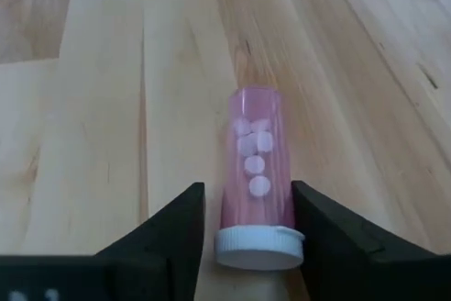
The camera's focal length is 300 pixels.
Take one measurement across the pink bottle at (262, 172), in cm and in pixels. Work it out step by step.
Physical span: about 6.5 cm
Edges: (258, 269), (266, 88)
Span in the image = sqrt((266 - 258)^2 + (269 - 88)^2) = 181 px
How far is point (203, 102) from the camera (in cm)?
12.3
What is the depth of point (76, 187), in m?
0.106
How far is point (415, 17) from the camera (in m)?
0.147
